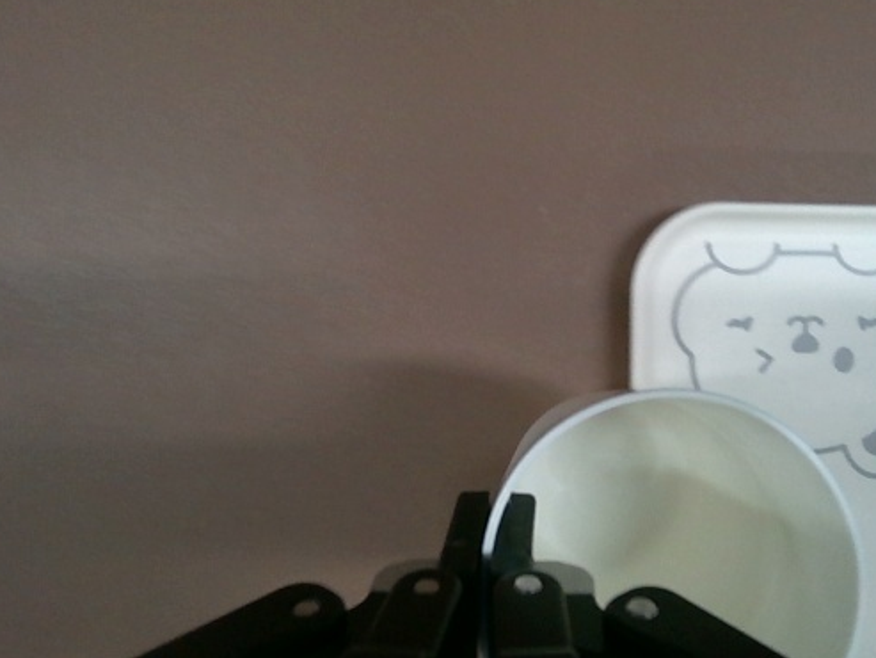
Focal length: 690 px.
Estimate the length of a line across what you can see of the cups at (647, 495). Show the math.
Actual size ≈ 8.3 cm
Edges: (522, 454), (858, 566)
Size in the image = √((858 - 522)² + (566 - 454)²) = 354 px
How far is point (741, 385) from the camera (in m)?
0.258
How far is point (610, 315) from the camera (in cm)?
25.7
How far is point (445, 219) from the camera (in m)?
0.252
